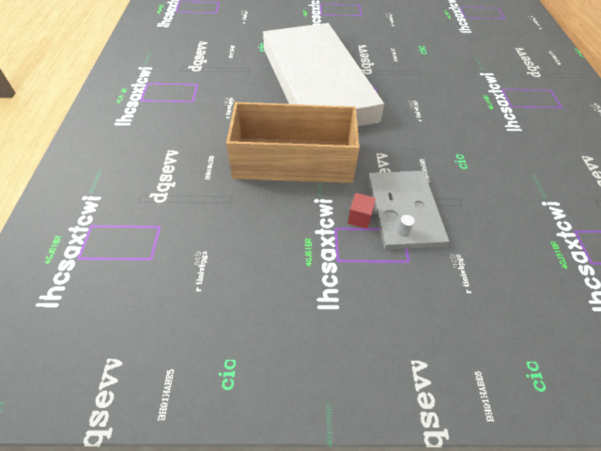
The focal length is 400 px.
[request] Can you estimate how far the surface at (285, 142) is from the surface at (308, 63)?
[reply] 16.8 cm
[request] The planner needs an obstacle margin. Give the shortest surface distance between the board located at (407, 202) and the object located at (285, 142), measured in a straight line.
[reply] 2.1 cm
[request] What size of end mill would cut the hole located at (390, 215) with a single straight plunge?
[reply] 1.9 cm
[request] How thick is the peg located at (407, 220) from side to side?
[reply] 1.6 cm
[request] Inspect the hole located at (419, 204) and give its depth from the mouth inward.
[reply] 0.3 cm
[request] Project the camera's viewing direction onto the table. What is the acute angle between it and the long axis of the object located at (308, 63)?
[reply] 18°
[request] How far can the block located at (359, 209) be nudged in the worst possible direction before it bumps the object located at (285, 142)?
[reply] 4.4 cm
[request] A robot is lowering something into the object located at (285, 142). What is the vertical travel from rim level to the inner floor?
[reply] 6.1 cm
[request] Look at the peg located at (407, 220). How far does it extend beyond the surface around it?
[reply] 2.3 cm
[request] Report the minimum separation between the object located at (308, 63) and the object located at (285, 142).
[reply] 0.9 cm
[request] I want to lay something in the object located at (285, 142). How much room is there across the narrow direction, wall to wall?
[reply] 7.8 cm
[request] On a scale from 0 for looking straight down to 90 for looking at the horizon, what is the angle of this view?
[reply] 37°
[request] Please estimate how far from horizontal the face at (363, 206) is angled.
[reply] 0°
